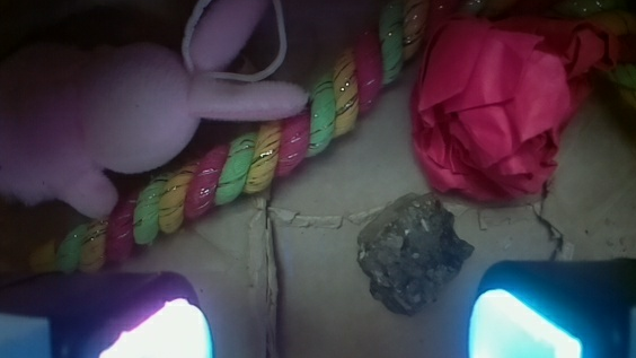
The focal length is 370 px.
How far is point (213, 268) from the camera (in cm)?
13.3
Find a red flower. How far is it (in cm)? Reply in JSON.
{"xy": [502, 85], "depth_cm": 8.4}
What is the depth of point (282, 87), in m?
0.11
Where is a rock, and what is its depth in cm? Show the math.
Location: (412, 252)
Edges: (375, 218), (442, 285)
Apparent size = √((442 - 375)² + (285 - 218)²) = 95 px
Actual size ≈ 3.0 cm
Depth = focal length × actual size / apparent size = 370 × 3.0 / 95 = 11.7 cm
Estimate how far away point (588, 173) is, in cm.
13.2
